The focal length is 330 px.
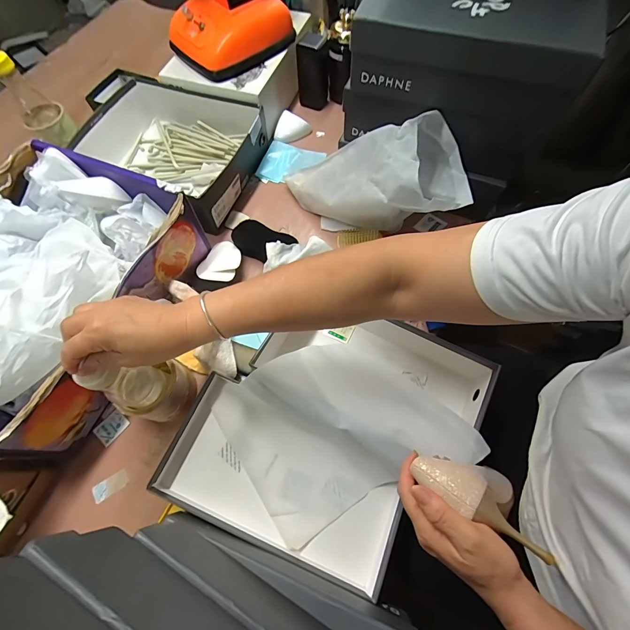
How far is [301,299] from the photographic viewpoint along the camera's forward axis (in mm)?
317

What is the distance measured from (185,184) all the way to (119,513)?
1.913ft

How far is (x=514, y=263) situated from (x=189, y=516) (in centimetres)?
43.0

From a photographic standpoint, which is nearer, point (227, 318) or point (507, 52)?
point (227, 318)

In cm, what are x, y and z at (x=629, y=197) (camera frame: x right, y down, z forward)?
(18.0, -6.7, 19.1)

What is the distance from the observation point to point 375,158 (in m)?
0.505

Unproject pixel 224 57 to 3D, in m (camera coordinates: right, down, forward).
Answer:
(-0.174, -0.494, 0.642)

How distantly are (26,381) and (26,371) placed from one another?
1.4cm

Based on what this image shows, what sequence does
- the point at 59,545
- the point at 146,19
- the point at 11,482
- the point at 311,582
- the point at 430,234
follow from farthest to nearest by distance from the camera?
the point at 146,19, the point at 11,482, the point at 311,582, the point at 430,234, the point at 59,545

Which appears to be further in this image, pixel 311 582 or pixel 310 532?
pixel 310 532

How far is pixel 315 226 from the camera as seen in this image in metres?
0.648

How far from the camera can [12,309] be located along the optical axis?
1.221ft

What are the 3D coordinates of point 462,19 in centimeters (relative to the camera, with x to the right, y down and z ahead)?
(18.8, -37.8, 42.6)

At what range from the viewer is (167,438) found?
19.62 inches

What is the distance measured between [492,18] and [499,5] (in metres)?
0.013

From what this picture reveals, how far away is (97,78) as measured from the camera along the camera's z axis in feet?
3.029

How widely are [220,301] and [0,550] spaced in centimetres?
46.3

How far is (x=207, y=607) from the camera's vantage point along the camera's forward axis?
256 millimetres

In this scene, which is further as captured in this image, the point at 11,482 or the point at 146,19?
the point at 146,19

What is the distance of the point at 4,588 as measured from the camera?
6.88 inches

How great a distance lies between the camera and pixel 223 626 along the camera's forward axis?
246 mm

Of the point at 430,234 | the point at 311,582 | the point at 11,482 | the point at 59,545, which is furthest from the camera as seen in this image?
the point at 11,482

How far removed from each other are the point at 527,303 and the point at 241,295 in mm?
239
